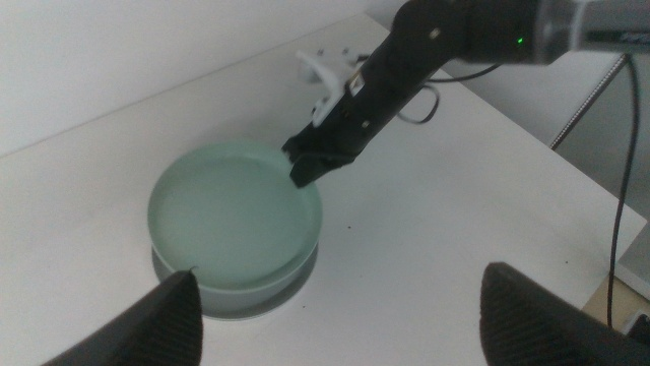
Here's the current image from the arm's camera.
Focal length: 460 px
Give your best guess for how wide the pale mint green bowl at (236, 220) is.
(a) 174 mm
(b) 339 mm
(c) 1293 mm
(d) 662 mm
(a)
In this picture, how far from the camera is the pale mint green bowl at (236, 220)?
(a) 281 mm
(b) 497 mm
(b)
